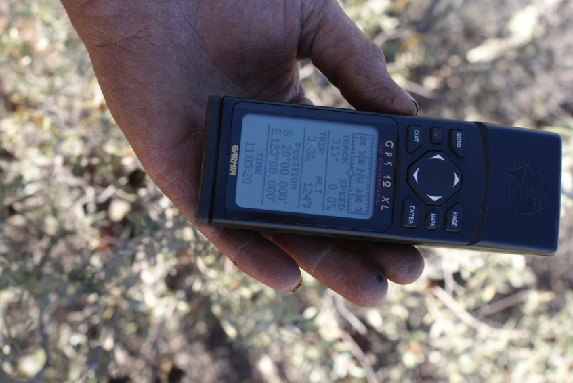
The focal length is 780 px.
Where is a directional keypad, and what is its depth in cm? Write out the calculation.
Location: (434, 178)
Edge pixels: (419, 158), (450, 196)
Size in pixels = sqrt((450 - 419)**2 + (196 - 158)**2) = 49 px
True size ~ 2.0 cm
Depth = focal length * true size / size in pixels = 780 * 2.0 / 49 = 31.8 cm
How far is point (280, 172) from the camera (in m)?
0.315
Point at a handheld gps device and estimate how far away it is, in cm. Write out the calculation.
Location: (379, 177)
Edge pixels: (203, 158), (558, 196)
Size in pixels = sqrt((558 - 203)**2 + (196 - 158)**2) = 357 px
True size ~ 14.6 cm
Depth = focal length * true size / size in pixels = 780 * 14.6 / 357 = 31.9 cm
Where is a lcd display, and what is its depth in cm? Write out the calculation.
Location: (307, 166)
Edge pixels: (238, 158), (374, 174)
Size in pixels = sqrt((374 - 238)**2 + (174 - 158)**2) = 137 px
True size ~ 5.6 cm
Depth = focal length * true size / size in pixels = 780 * 5.6 / 137 = 31.9 cm
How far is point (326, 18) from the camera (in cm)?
34.2
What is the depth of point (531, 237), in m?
0.320
